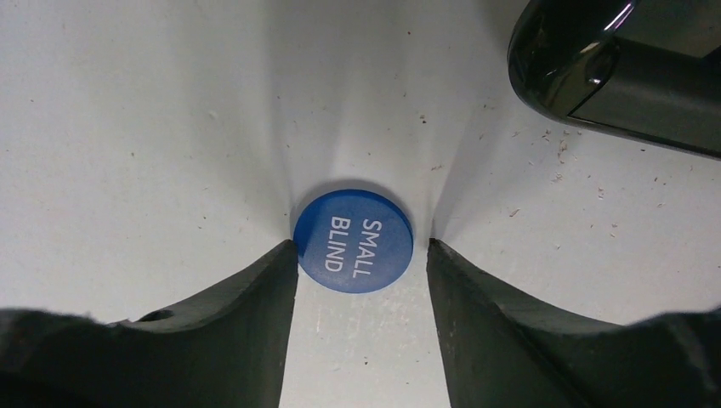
Pixel (621, 150) sits 5.0 inches from the camera.
Pixel (357, 313) is at a depth of 6.7 inches.
The distance from pixel (99, 280) to pixel (621, 150) is 8.8 inches.
Looking through the camera, pixel (607, 240) is about 5.7 inches away.
Of the two, pixel (422, 25) and pixel (99, 280), the one nearest the camera is pixel (422, 25).
The estimated depth of pixel (529, 305) from the camera is 3.2 inches.
The actual distance between pixel (357, 313) and pixel (607, 240) is close to 4.3 inches.
